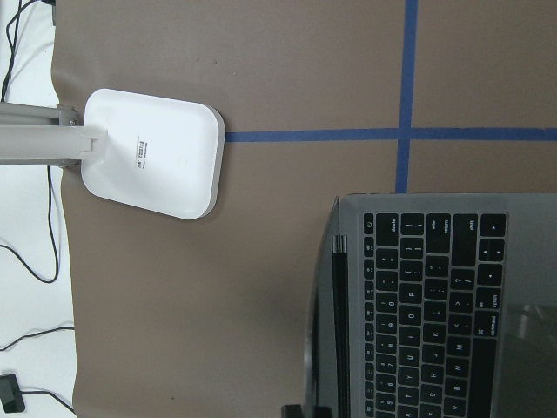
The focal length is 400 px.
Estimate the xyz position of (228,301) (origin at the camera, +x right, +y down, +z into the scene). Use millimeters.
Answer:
(-55, 100, 442)

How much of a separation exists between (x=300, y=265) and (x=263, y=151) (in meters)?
0.12

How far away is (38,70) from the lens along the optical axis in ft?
2.15

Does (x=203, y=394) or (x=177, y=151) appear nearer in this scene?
(x=177, y=151)

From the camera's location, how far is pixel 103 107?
1.470 ft

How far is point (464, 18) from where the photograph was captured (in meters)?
0.33

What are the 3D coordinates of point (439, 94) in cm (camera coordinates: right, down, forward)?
(13.6, -9.8, 33.9)

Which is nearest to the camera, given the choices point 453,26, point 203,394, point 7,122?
point 453,26

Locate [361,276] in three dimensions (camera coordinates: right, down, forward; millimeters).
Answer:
(73, 58, 355)

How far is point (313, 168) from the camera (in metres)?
0.39

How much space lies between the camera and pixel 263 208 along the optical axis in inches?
16.24

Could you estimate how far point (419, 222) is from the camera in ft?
1.12

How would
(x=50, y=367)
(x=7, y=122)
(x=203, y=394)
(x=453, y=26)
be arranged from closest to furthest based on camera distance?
(x=453, y=26) < (x=7, y=122) < (x=203, y=394) < (x=50, y=367)

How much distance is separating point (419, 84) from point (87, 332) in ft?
1.60

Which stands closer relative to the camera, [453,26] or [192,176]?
[453,26]

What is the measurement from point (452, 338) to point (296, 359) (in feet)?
0.52

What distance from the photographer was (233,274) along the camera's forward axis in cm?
43.5

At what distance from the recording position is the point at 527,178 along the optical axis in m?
0.32

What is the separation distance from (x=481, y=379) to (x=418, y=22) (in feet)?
1.01

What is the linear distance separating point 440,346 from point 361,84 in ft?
0.79

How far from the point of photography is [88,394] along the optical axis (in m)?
0.54

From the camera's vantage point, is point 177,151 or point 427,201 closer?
point 427,201

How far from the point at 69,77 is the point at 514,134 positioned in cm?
47.7
